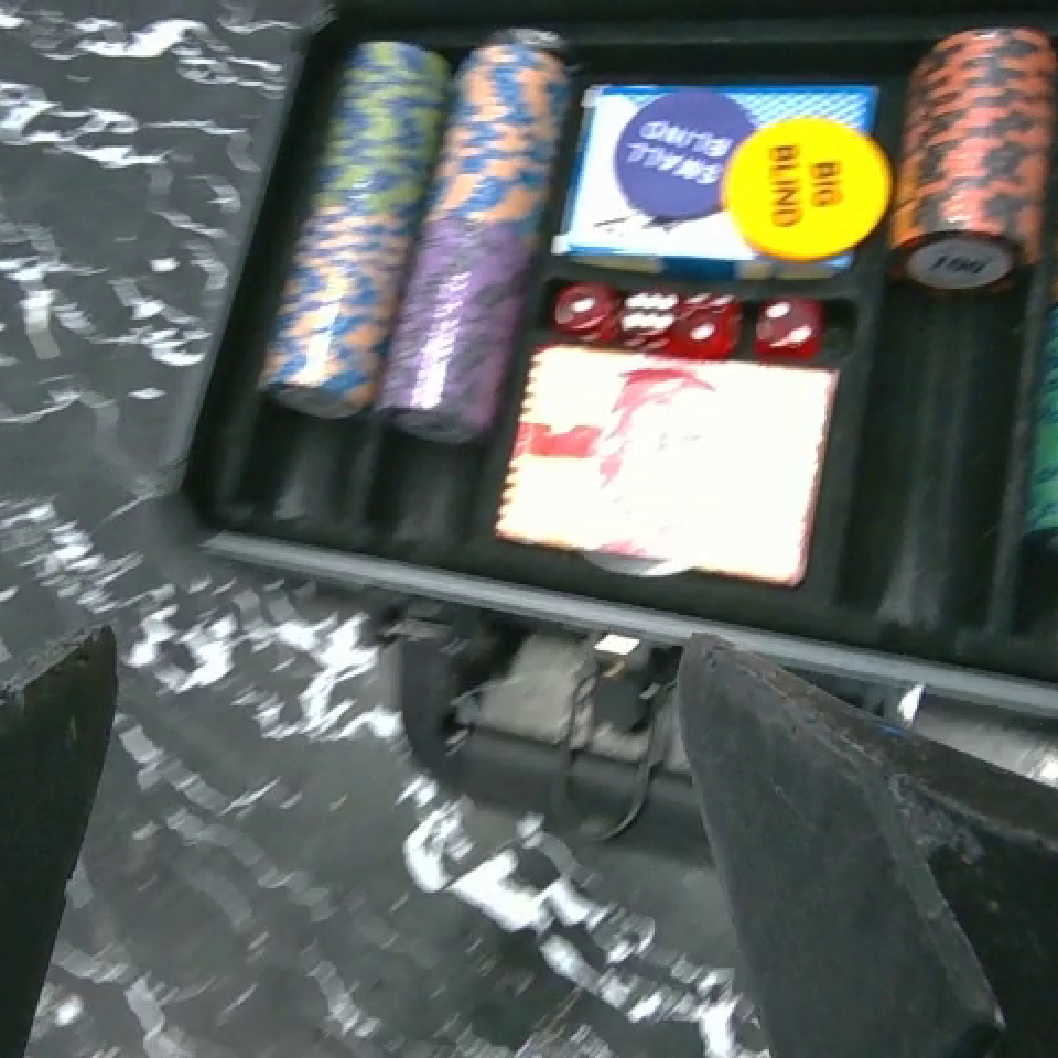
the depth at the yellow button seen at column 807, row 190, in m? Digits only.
0.297
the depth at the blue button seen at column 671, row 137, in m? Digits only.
0.319
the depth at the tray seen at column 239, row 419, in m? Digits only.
0.337
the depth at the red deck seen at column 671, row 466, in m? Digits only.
0.288
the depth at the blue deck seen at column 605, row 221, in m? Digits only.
0.322
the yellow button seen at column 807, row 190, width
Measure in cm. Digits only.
4.9
